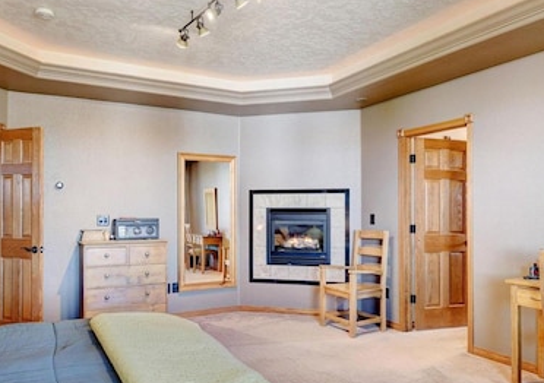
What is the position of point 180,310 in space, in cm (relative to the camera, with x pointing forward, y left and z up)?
(533, 108, -141)

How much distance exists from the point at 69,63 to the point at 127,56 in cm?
53

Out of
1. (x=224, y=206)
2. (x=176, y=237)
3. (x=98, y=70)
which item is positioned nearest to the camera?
(x=98, y=70)

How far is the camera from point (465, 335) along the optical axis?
453 centimetres

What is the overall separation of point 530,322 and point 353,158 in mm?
2635

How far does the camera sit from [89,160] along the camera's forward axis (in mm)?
5043

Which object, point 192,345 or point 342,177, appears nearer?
point 192,345

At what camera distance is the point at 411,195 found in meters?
4.82

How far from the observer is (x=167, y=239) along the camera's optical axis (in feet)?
17.4

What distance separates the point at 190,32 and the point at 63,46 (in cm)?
120

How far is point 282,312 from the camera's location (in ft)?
18.0

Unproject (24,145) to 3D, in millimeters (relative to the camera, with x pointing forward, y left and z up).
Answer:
(4484, 2365, 425)

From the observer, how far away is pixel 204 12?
3.51 metres

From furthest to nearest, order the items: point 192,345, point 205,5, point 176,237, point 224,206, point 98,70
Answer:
point 224,206, point 176,237, point 98,70, point 205,5, point 192,345

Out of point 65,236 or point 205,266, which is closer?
point 65,236

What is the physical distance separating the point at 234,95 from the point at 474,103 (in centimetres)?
246

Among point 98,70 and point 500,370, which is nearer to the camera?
point 500,370

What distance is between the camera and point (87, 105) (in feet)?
16.7

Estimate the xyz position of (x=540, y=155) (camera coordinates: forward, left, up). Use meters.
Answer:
(3.55, -2.07, 0.27)

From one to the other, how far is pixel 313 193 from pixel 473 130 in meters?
1.99

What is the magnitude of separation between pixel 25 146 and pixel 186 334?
3364mm

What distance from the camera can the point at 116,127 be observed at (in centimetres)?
520

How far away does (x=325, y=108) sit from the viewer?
549cm
